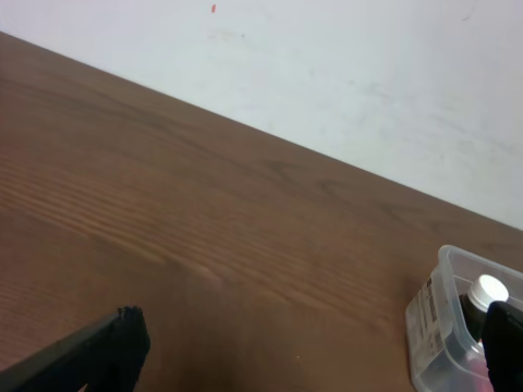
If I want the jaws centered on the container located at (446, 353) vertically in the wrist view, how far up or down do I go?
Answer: Estimate: 0.185 m down.
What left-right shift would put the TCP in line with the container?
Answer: It comes to 0.121 m right.
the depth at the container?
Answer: The camera is 0.306 m from the container.
